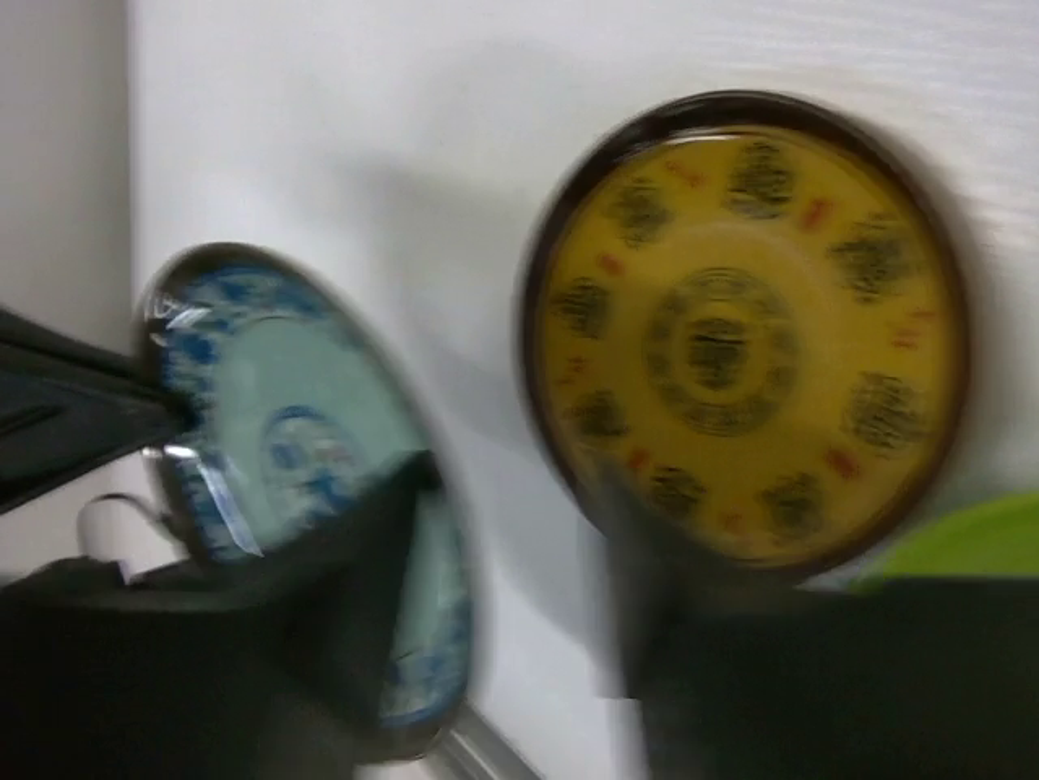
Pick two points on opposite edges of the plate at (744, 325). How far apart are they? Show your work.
True span ~ 14.6 cm
Opposite edges: (534, 243), (963, 402)
Span in pixels = sqrt((963 - 534)**2 + (402 - 243)**2) = 458 px
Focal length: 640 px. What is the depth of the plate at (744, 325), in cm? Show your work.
Distance from the camera = focal length * true span / span in pixels = 640 * 14.6 / 458 = 20.4 cm
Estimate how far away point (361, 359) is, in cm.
15.6
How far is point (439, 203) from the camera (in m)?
0.29
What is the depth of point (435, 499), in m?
0.14
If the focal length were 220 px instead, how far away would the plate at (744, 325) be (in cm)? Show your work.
Distance from the camera = focal length * true span / span in pixels = 220 * 14.6 / 458 = 7.0 cm
